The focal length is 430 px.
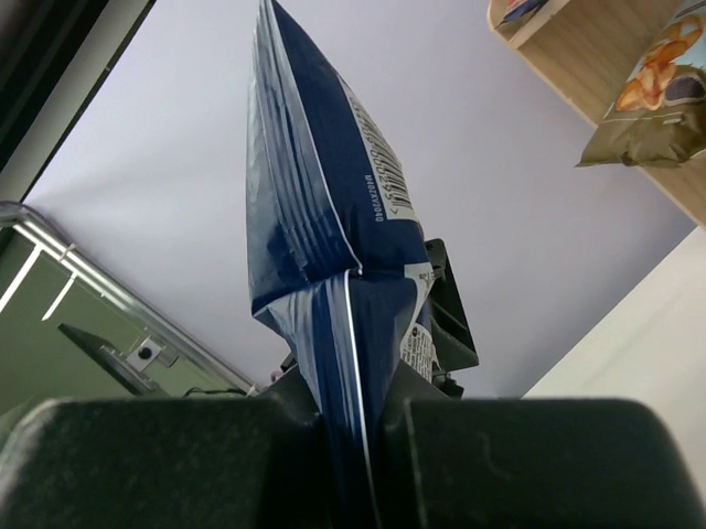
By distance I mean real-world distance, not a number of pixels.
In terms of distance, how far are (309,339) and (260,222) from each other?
0.124 feet

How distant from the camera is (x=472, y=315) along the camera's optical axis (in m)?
0.788

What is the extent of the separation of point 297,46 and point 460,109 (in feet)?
2.211

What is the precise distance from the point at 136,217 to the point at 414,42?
22.70 inches

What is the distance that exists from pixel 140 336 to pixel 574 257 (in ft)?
2.663

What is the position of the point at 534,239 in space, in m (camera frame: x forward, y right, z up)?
(0.751, 0.309, 0.052)

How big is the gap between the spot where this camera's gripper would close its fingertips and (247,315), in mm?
701

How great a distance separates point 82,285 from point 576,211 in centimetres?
91.5

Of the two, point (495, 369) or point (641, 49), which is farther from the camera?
point (495, 369)

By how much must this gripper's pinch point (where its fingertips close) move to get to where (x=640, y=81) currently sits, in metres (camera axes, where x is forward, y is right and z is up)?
(0.329, 0.319, 0.231)

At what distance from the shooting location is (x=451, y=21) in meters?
0.686

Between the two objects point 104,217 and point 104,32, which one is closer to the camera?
point 104,217

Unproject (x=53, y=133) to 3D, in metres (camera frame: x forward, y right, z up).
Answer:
(1.935, -1.378, 0.614)

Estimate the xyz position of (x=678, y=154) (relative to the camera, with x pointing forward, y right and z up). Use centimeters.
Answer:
(39.6, 29.8, 10.6)

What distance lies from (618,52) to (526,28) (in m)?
0.149

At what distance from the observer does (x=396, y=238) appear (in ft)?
0.337

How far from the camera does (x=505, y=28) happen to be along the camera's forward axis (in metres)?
0.525

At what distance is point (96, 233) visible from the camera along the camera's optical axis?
2.627 feet

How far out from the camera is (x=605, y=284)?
2.494 ft

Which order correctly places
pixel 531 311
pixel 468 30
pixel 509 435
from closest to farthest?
pixel 509 435
pixel 468 30
pixel 531 311

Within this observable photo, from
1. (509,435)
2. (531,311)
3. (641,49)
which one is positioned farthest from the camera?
(531,311)

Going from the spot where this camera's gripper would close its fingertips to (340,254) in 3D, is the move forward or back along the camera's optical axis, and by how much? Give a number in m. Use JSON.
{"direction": "back", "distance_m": 0.056}

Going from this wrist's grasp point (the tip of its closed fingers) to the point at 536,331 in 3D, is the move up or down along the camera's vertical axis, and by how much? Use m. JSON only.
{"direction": "down", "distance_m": 0.094}

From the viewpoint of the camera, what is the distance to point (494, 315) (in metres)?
0.785

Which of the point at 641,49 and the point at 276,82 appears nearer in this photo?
the point at 276,82

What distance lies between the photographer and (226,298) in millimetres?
811

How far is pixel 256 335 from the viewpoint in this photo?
823mm
